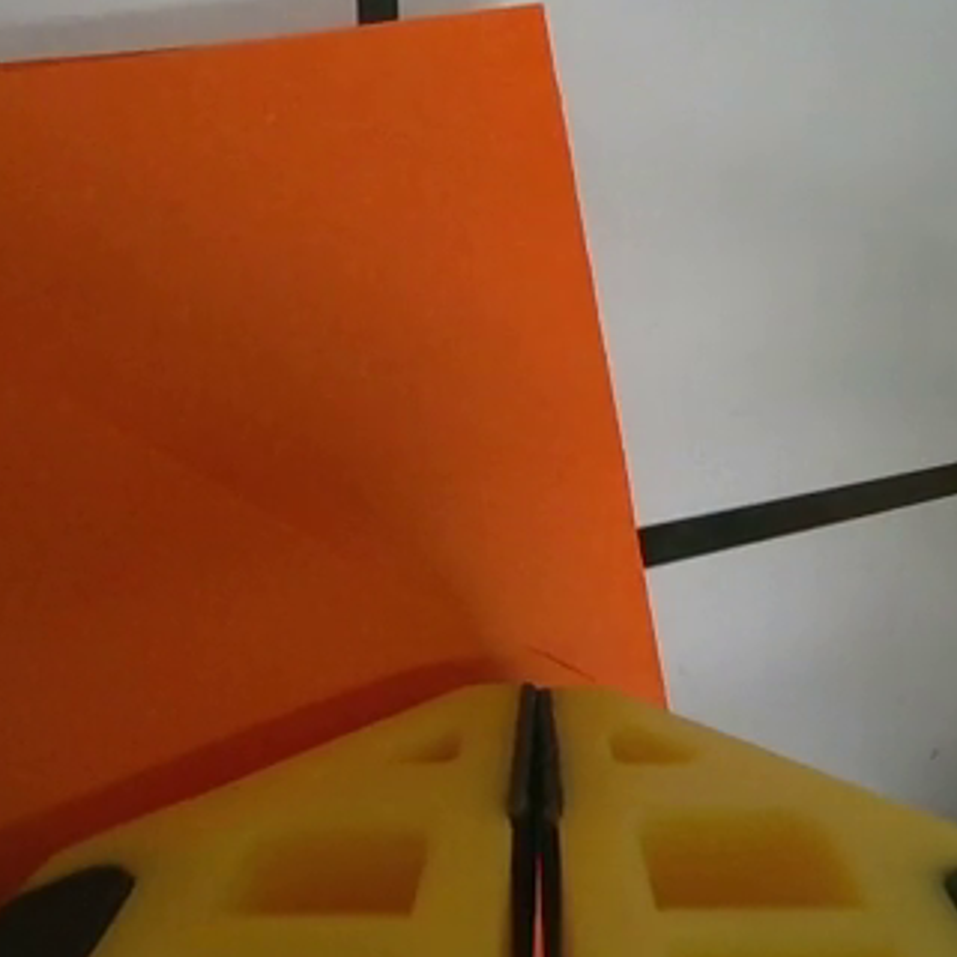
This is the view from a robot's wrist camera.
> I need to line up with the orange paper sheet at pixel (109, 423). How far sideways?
left: 0.028m
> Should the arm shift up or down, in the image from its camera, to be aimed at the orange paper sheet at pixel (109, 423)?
up
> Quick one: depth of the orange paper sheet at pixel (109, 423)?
0.077m
